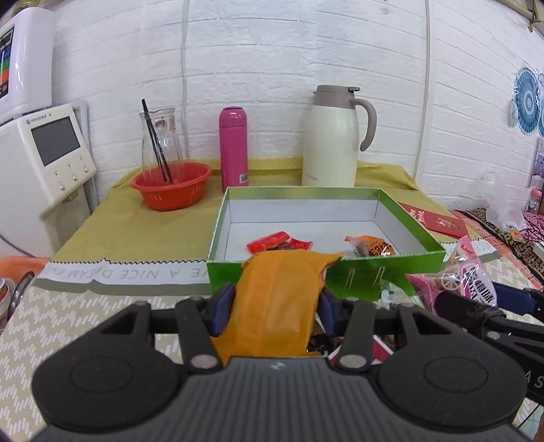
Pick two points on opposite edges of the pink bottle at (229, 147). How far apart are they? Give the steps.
Actual span ~ 6.3 cm
Endpoints: (219, 148), (247, 147)
Apparent span = sqrt((247 - 219)**2 + (148 - 147)**2) = 28 px
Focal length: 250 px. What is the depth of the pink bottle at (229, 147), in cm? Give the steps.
Depth = focal length * actual span / apparent span = 250 * 6.3 / 28 = 56.2 cm
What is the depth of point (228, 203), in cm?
42.4
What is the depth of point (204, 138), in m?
0.60
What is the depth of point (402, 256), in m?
0.26
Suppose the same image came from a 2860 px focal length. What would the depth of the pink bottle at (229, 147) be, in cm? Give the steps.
Depth = focal length * actual span / apparent span = 2860 * 6.3 / 28 = 643.5 cm
